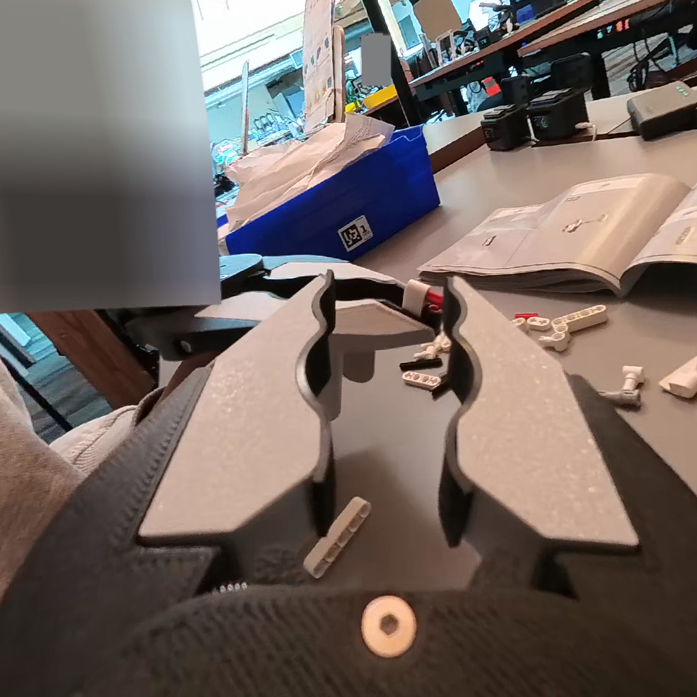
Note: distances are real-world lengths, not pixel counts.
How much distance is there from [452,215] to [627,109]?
0.30 metres

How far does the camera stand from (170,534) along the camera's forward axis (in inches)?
2.67

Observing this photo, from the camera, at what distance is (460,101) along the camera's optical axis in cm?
305.0

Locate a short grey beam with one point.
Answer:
[337, 537]

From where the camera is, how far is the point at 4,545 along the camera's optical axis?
0.20 metres

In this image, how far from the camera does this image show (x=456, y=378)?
110mm

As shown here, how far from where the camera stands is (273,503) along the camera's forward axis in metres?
0.07

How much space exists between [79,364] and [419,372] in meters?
1.79

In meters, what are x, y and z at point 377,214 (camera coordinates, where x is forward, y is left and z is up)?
(0.541, -0.040, 0.170)

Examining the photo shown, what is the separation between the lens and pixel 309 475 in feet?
0.24

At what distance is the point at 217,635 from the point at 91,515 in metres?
0.03

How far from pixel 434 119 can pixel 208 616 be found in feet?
14.09

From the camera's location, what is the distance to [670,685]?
0.04 m

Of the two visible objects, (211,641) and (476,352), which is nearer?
(211,641)

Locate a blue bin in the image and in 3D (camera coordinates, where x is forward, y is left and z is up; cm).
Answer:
[337,200], at (50.9, 0.8, 17.6)

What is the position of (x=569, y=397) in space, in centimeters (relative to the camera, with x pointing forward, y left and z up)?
(8.3, -4.3, -0.9)

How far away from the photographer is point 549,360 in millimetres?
93
